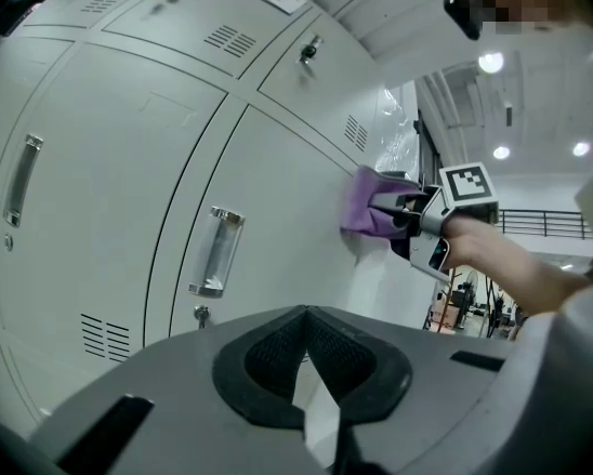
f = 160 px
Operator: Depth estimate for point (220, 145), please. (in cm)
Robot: 17.0 centimeters
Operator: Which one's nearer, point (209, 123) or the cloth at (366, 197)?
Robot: Point (209, 123)
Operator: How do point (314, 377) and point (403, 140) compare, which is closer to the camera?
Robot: Point (314, 377)
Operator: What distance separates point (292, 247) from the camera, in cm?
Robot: 24.0 centimeters
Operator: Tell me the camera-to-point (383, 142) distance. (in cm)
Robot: 48.3 centimeters
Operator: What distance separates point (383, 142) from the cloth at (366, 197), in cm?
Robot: 38.5 centimeters
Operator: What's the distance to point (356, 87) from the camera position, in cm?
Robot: 29.1 centimeters
